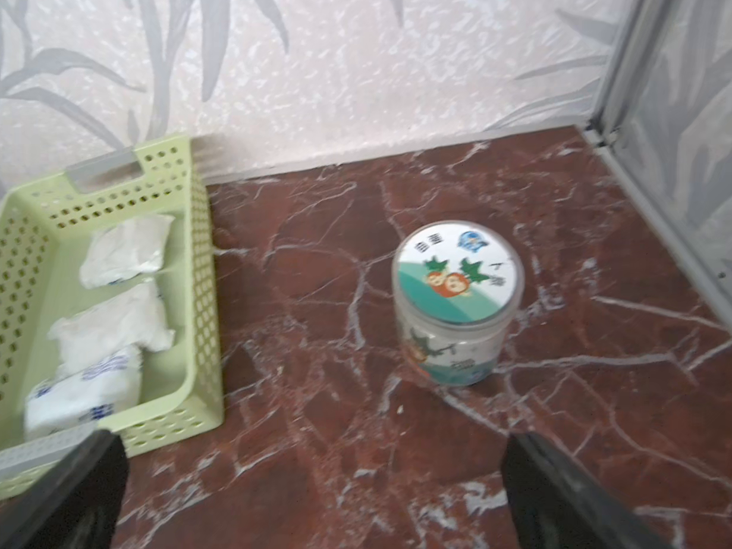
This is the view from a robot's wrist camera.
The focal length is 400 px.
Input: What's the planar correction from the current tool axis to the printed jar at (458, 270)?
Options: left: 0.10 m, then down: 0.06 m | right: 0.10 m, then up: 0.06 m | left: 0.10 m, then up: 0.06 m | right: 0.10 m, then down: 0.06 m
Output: right: 0.10 m, then down: 0.06 m
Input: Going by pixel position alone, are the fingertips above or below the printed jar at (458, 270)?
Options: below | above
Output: below
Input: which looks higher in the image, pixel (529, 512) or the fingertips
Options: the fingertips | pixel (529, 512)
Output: the fingertips
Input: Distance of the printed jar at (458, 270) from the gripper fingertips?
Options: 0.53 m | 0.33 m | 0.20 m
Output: 0.20 m
